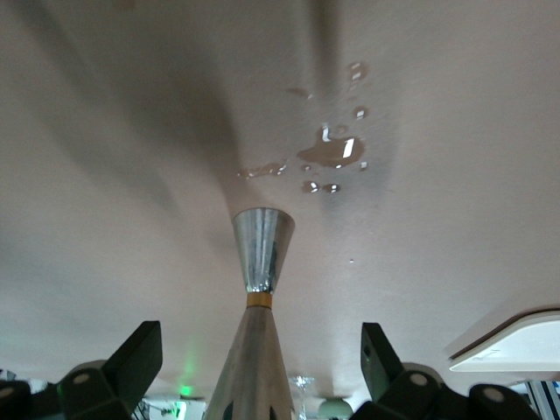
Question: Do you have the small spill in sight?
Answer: Yes

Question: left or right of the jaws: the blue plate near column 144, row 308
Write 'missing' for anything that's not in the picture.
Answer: missing

